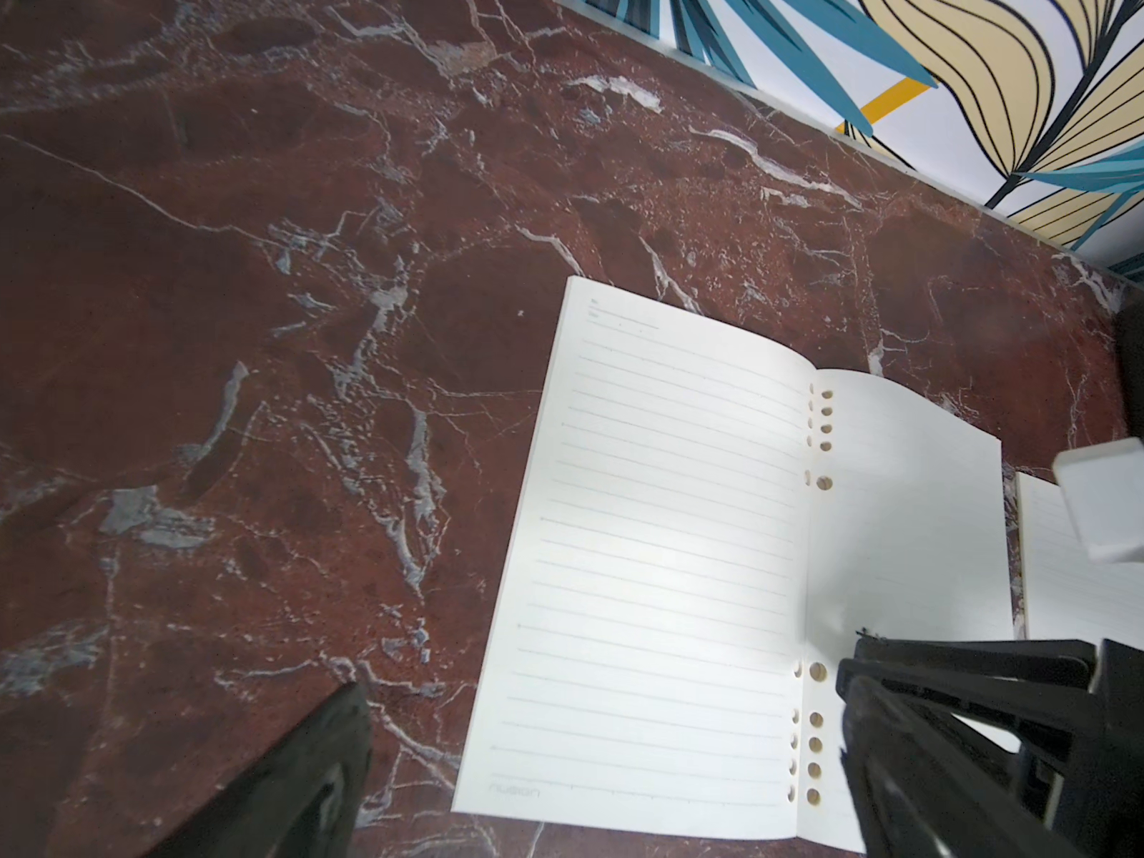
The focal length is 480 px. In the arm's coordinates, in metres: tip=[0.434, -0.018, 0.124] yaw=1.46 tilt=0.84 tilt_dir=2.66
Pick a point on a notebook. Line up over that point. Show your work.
Notebook: pixel (757, 508)
Where the gripper would land: (506, 643)
Offset right in the image ≈ 0.122 m
Offset up in the image ≈ 0.054 m
Image right, in the arm's axes = (cos(yaw), sin(yaw)) = (cos(1.46), sin(1.46)) = (0.111, 0.994)
Image up, in the arm's axes = (-sin(yaw), cos(yaw)) = (-0.994, 0.111)
Move = offset right × image right + offset up × image up = 0.122 × (0.111, 0.994) + 0.054 × (-0.994, 0.111) = (-0.040, 0.127) m
Goal = tip + move = (0.434, -0.018) + (-0.040, 0.127) = (0.394, 0.109) m
Length of the move = √((-0.040)² + 0.127²) = 0.133 m
Lined up before moving (within 0.02 m)? 0.133 ≥ 0.02, so no
